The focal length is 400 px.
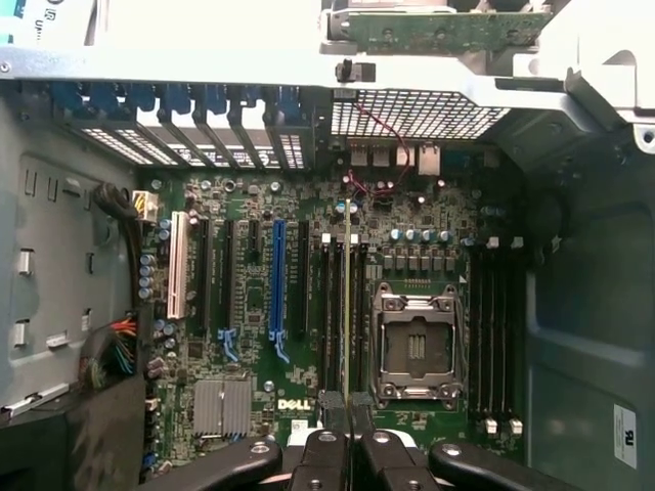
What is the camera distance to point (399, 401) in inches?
13.12

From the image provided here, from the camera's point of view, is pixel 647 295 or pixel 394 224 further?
pixel 394 224

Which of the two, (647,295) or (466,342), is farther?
(466,342)

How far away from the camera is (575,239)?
28.1cm

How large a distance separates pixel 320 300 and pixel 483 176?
17.5 cm

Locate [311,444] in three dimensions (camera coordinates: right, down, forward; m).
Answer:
(-0.004, 0.046, 0.095)

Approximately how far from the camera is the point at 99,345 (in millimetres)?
269

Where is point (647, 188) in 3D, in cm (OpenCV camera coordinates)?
(17.5, -3.4, 21.8)

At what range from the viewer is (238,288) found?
337mm

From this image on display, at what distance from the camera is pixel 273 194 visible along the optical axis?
34.2cm

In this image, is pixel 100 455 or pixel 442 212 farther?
pixel 442 212

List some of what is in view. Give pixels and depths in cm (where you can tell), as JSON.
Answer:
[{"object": "ram", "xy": [346, 306]}, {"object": "empty processor socket", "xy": [418, 347], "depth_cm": 33.4}]

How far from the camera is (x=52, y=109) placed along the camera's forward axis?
0.763 feet

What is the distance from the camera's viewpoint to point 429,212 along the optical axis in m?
0.343

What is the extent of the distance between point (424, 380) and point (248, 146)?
22.9 centimetres

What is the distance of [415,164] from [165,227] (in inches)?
8.25

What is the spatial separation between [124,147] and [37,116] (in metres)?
0.063

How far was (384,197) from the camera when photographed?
13.39 inches
